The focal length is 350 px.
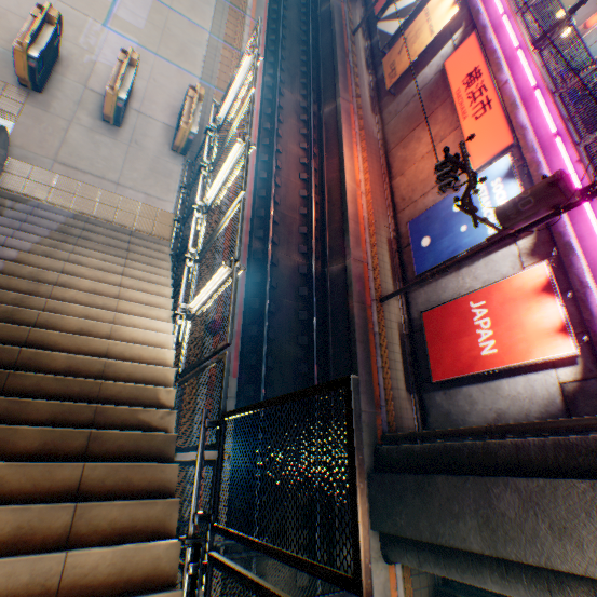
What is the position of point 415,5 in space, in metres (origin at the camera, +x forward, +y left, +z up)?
(18.20, -6.11, 15.32)

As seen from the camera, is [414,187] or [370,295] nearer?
[370,295]

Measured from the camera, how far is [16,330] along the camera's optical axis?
4863 millimetres

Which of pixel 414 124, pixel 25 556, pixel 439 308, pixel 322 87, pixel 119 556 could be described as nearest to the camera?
pixel 25 556

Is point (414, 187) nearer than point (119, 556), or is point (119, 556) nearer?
point (119, 556)

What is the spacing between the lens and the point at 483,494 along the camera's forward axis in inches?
303

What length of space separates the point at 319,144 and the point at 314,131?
680 mm

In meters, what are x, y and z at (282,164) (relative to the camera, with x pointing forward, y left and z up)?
(15.82, 0.73, 6.11)

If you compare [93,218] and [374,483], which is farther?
[374,483]

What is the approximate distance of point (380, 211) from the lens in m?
16.5

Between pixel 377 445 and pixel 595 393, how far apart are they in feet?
19.8

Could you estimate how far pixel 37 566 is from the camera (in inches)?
116

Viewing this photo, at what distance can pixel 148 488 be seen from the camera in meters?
3.96

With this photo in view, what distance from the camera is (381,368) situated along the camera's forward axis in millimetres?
12732

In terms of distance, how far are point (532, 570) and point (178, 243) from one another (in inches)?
447

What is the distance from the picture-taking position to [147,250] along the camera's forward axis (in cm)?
871

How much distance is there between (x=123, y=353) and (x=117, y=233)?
4.44 m

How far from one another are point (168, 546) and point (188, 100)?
1136cm

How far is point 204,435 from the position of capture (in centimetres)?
392

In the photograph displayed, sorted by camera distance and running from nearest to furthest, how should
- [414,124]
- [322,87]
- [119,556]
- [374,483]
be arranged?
[119,556] < [374,483] < [414,124] < [322,87]

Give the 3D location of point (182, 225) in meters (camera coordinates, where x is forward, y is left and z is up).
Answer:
(10.31, 3.43, 2.18)

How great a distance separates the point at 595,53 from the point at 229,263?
32174mm

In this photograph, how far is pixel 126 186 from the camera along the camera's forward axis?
9902 mm
